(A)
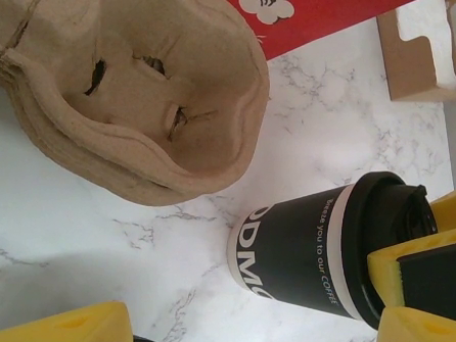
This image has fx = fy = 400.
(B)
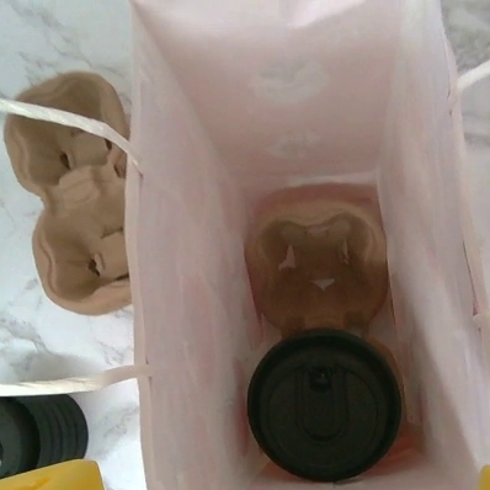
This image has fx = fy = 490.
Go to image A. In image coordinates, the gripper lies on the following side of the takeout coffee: left.
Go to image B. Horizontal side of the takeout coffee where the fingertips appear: left
